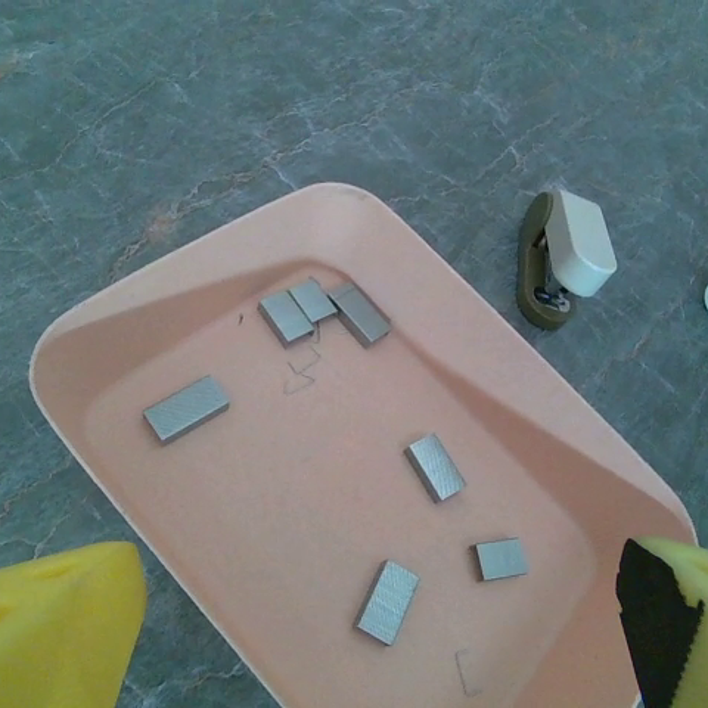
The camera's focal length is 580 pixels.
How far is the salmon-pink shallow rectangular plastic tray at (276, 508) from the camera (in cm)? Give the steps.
Real size ~ 13.4 cm
Edges: (214, 623), (533, 351)
Size in the image = sqrt((533 - 214)**2 + (623 - 351)**2) = 419 px
Depth = focal length * real size / size in the image = 580 * 13.4 / 419 = 18.5 cm
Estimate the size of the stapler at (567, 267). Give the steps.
Real size ~ 5.9 cm
Edges: (567, 192), (567, 320)
Size in the image = 320 - 192 = 128 px
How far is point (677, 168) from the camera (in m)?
0.36
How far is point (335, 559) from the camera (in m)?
0.19
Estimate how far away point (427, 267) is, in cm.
21.0
